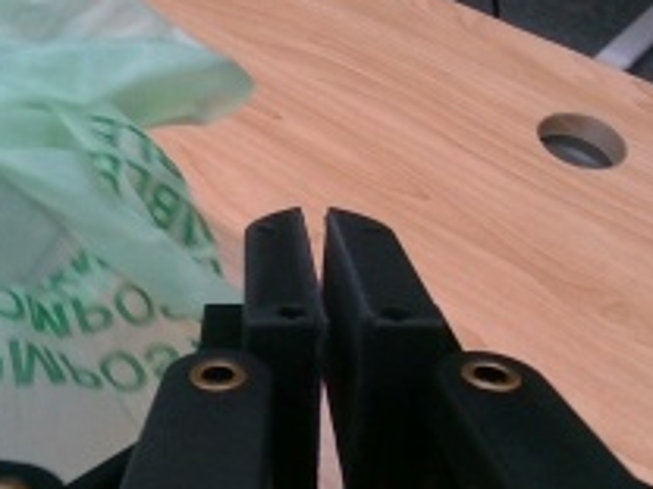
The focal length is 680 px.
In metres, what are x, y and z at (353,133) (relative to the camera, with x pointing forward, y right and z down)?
(0.400, 0.014, -0.065)

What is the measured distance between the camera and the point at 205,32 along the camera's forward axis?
0.454m

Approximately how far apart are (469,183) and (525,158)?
43 mm

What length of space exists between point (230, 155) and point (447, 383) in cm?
31.9

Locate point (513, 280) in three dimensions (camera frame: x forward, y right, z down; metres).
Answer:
(0.340, 0.088, 0.017)

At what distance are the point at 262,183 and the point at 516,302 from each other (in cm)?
14.1

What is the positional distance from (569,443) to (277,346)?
0.101 feet

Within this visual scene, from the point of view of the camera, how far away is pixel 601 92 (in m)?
0.452

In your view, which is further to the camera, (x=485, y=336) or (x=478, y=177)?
(x=478, y=177)

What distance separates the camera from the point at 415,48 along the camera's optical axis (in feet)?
1.527

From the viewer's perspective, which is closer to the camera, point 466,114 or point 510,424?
point 510,424

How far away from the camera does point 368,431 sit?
79 millimetres

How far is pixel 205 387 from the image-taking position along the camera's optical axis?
0.225 ft

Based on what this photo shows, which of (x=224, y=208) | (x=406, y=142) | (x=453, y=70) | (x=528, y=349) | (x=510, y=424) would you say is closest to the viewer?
(x=510, y=424)

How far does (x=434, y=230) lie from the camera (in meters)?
0.356

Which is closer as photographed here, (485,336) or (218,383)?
(218,383)

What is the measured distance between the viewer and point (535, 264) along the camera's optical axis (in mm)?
349

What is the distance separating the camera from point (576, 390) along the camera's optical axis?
0.996ft

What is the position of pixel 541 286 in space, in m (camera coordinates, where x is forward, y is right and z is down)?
(0.340, 0.101, 0.020)

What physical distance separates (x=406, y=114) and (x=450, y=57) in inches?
2.83

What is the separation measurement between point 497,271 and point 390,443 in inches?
10.77

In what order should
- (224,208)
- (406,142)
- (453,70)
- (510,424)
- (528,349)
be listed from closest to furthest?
(510,424)
(528,349)
(224,208)
(406,142)
(453,70)

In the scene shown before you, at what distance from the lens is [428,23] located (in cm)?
48.7
